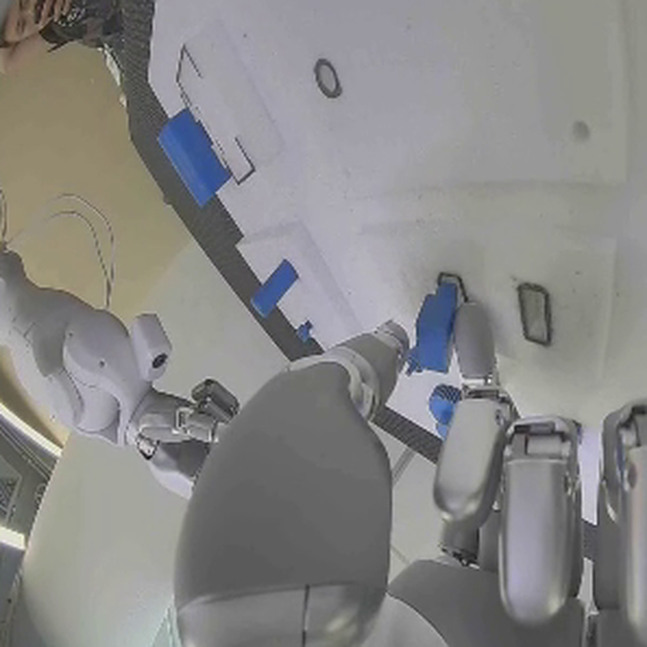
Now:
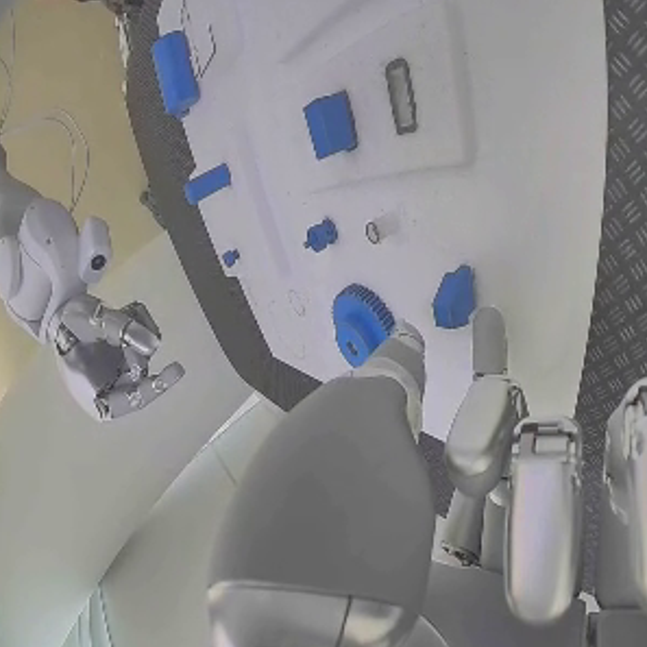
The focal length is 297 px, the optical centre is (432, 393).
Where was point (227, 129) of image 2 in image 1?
[277, 217]
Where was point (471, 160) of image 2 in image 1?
[602, 375]
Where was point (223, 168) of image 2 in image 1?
[286, 266]
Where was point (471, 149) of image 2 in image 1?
[604, 369]
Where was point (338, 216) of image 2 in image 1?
hidden
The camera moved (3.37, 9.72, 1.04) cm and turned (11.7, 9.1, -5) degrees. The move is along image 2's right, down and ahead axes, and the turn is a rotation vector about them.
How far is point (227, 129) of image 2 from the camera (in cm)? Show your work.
In image 1: (277, 217)
Lens distortion: too large to triangulate
Depth by eye ≈ 17.2 cm
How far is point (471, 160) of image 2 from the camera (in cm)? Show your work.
In image 1: (602, 375)
Lens distortion: too large to triangulate
Depth by eye ≈ 10.5 cm
